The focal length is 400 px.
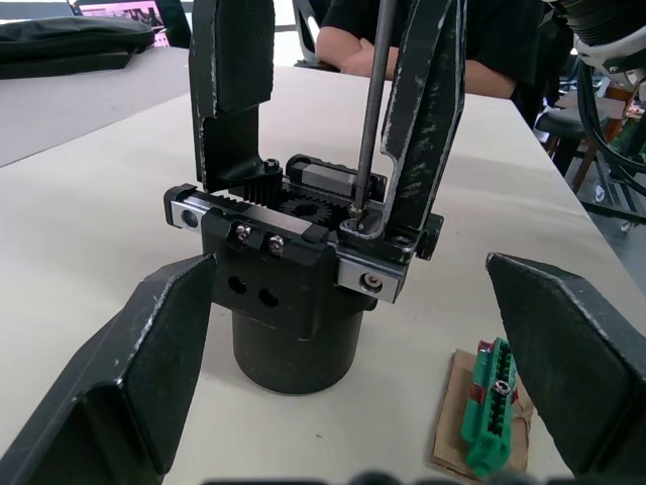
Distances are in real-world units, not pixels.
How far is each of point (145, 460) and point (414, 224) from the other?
0.248 ft

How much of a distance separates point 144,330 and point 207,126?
0.065m

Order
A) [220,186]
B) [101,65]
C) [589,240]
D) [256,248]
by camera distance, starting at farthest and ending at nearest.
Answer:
[101,65], [589,240], [220,186], [256,248]

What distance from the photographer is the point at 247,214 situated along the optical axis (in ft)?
0.354

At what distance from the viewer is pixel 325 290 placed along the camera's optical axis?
0.339 ft

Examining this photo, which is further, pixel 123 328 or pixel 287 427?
pixel 287 427

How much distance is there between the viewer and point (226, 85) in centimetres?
10.5

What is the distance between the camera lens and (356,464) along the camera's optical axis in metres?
0.123

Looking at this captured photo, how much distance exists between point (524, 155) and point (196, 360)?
377 mm

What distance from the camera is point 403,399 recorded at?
0.143 meters

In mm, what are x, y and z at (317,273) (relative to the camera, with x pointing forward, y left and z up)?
(96, 1, -8)

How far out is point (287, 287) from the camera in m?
0.101

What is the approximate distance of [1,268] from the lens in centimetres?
18.8

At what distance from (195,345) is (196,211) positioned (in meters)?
0.048

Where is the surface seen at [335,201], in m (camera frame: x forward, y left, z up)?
(0.132, -0.004, 0.013)

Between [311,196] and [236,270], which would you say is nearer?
[236,270]

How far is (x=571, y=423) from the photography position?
69 millimetres
